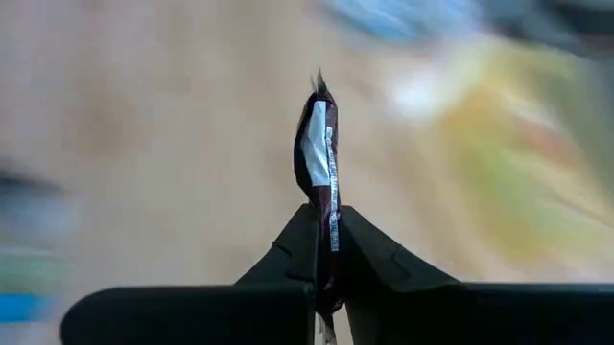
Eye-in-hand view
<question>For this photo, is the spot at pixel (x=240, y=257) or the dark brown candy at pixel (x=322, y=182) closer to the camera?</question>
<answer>Should be the dark brown candy at pixel (x=322, y=182).</answer>
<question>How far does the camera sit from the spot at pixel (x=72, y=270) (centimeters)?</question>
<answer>About 17.2 centimeters from the camera.</answer>
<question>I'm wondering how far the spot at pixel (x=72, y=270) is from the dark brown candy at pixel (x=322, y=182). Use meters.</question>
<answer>It's about 0.163 meters.</answer>
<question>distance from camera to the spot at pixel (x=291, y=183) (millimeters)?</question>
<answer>231 millimeters.</answer>
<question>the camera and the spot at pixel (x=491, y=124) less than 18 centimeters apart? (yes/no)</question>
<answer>No.</answer>
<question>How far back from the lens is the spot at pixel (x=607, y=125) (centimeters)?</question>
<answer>Close to 36.7 centimeters.</answer>
